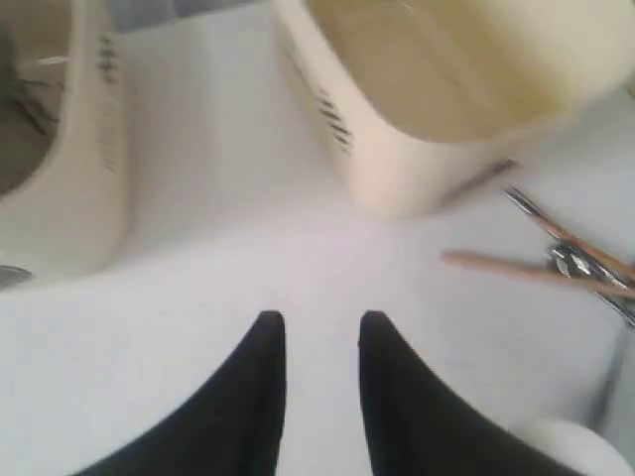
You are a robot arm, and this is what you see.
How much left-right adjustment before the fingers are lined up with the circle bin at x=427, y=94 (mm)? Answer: 100 right
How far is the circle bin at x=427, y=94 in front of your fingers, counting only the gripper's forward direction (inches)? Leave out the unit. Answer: 14.0
